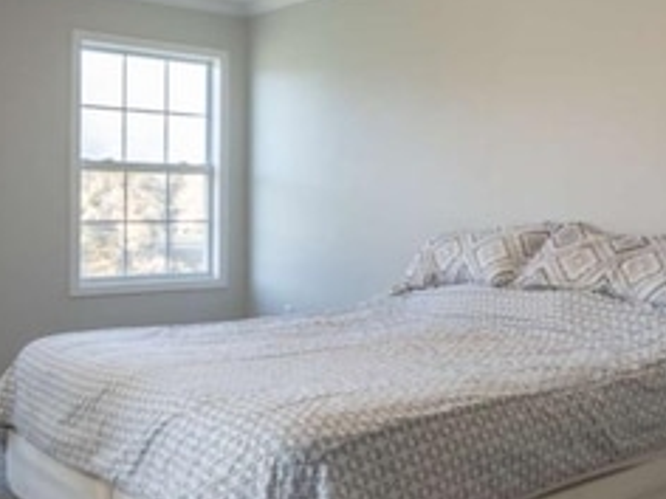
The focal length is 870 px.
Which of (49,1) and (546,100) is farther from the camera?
(49,1)

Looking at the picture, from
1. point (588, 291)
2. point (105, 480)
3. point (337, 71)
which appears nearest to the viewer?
point (105, 480)

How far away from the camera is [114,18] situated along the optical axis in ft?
18.0

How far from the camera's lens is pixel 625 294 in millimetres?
3279

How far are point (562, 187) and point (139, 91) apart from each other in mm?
2992

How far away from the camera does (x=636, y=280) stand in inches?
128

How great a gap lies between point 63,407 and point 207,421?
82 cm

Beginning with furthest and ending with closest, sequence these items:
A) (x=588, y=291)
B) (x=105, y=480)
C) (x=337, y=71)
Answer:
(x=337, y=71) → (x=588, y=291) → (x=105, y=480)

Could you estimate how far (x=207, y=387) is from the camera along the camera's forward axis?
2.51 m

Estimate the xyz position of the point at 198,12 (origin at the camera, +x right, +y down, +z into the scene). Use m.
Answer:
(-0.85, -1.57, 5.82)

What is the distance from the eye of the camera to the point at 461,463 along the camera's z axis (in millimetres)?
2250

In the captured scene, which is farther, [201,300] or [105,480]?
[201,300]

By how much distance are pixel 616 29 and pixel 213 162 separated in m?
3.12

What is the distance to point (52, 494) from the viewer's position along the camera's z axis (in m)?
3.06

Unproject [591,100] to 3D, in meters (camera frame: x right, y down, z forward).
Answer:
(1.17, -0.67, 3.75)

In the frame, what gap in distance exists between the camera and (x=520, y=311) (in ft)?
11.4

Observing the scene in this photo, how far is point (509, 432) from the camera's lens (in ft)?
7.77

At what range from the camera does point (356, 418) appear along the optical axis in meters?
2.16

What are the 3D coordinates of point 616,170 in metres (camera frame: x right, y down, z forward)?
(1.25, -0.35, 3.65)

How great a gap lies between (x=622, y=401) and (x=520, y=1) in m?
2.21

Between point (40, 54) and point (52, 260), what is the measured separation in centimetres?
120

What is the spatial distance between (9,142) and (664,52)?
12.0ft
